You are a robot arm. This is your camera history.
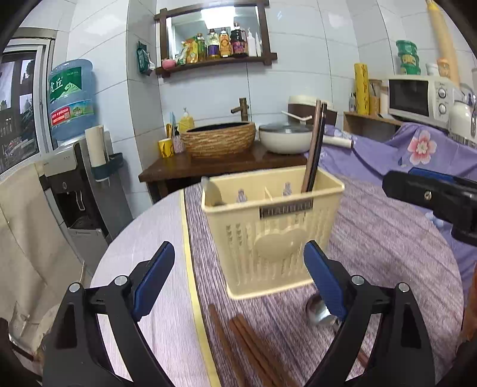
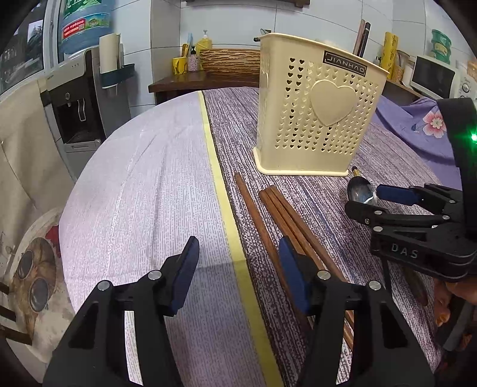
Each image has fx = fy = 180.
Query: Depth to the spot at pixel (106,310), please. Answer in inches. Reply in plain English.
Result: About 1.8 in.
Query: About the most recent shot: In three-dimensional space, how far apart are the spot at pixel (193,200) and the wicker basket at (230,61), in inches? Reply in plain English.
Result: It's about 27.7 in.
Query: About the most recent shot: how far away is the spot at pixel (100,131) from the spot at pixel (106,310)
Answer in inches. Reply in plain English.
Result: About 32.6 in, straight-line.
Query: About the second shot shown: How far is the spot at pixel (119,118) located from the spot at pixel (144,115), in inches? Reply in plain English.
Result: approx 21.7 in
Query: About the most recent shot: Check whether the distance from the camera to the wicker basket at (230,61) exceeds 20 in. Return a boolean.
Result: True
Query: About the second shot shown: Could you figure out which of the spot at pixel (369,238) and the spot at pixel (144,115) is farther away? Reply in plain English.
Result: The spot at pixel (144,115) is deeper.
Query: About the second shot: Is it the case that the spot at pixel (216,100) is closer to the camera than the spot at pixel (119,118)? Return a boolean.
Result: True
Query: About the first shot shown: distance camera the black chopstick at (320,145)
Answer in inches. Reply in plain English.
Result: That's 8.4 in.
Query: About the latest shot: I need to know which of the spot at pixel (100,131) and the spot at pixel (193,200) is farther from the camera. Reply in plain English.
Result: The spot at pixel (100,131) is further.
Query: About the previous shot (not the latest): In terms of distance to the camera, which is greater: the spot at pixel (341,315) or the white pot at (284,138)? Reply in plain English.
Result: The white pot at (284,138) is further away.
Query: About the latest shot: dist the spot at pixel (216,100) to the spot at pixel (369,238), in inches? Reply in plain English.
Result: 16.0 in or so.
